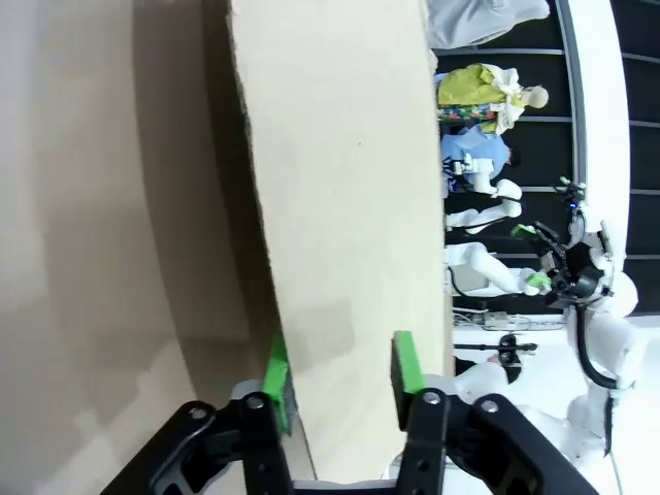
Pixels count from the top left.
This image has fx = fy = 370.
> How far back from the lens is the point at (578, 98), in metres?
3.399 m.
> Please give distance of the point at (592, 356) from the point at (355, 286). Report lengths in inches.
24.9 in.
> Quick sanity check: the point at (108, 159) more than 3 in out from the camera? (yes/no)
Yes.
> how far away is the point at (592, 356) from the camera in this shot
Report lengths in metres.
0.539 m.
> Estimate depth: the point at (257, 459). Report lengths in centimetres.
8.2 cm.
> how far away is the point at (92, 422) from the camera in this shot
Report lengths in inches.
4.2 in.
